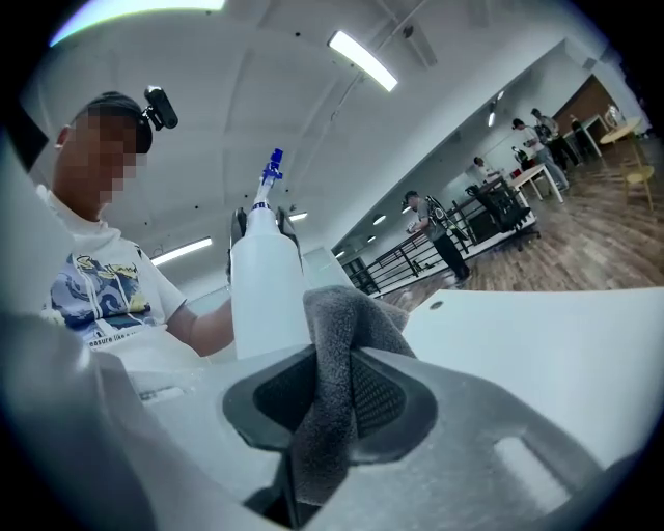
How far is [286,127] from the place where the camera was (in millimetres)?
2225

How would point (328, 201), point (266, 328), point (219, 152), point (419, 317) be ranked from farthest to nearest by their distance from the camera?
point (328, 201), point (219, 152), point (419, 317), point (266, 328)

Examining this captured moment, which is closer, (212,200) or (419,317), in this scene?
(419,317)

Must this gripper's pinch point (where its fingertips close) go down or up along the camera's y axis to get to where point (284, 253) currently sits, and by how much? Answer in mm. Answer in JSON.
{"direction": "up", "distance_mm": 66}

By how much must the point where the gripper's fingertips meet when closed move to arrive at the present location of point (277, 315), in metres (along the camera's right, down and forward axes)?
(-0.039, -0.013, 0.013)

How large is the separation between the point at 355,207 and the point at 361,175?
0.827 m

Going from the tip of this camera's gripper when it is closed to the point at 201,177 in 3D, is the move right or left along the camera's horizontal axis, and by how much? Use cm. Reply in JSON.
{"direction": "left", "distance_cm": 237.9}

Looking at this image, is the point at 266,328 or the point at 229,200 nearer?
the point at 266,328

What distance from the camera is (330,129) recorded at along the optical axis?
257.8 cm

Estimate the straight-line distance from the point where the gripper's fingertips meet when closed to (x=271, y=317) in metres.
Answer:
0.046

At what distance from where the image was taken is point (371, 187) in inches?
134.05

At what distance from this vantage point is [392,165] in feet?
9.441

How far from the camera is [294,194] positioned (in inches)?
152.35

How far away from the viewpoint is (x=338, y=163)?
11.753ft

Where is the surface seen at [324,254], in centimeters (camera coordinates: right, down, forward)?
(-31.4, -37.3, 506.8)

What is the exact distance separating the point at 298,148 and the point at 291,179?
793 millimetres

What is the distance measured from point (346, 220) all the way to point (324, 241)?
1226mm

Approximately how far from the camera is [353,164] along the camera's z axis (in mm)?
3388

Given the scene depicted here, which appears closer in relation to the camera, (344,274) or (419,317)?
(419,317)

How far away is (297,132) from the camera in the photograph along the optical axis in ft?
7.909

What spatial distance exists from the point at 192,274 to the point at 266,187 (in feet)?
14.759

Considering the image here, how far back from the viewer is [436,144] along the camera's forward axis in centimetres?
215.5

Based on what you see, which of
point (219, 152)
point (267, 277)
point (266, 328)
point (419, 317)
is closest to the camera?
point (266, 328)

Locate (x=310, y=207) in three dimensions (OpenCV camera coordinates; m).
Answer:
(-0.725, -1.824, 4.727)

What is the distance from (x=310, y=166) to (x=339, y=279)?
329.4 cm

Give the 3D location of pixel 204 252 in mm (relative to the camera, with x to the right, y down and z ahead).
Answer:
(-3377, -356, 3441)

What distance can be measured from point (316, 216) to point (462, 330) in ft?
16.792
